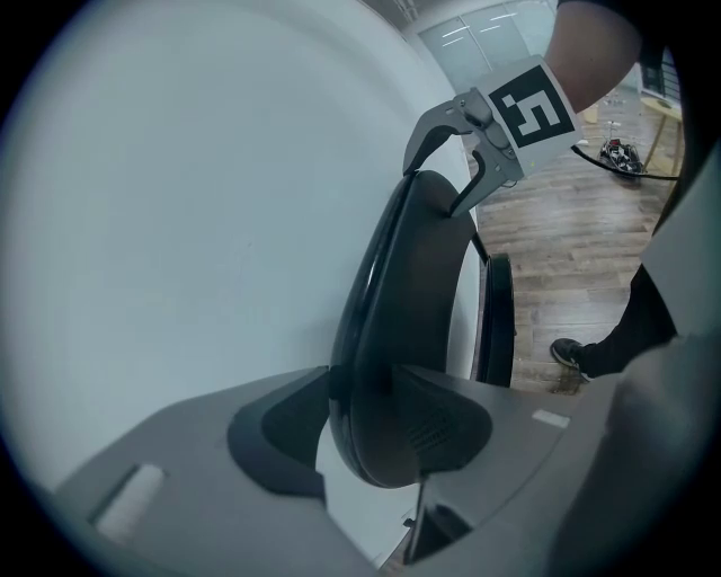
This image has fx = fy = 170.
Which one's further back, the spot at (498, 183) or the spot at (410, 147)? Answer: the spot at (410, 147)
Find the distance between the spot at (331, 281) and the camera. Give it in cm. Answer: 17.1 cm
Give me the direct distance from the spot at (331, 281) to the spot at (432, 133). Give it in cm. Answer: 21.4 cm
Now find how far the spot at (310, 148) is from the spot at (410, 147). Give it in cm. Answer: 12.6 cm
How far apart are the spot at (277, 174) and the spot at (498, 183) in real space, point to point, in cm? Answer: 23.4 cm
Depth comparison between the spot at (310, 148) and the spot at (277, 174): which is farther? Answer: the spot at (310, 148)
The spot at (432, 133) is how far from the camera, in cm? Answer: 15.6 cm
Estimate the camera's range to the spot at (332, 174). Give it in cm. Answer: 17.8 cm
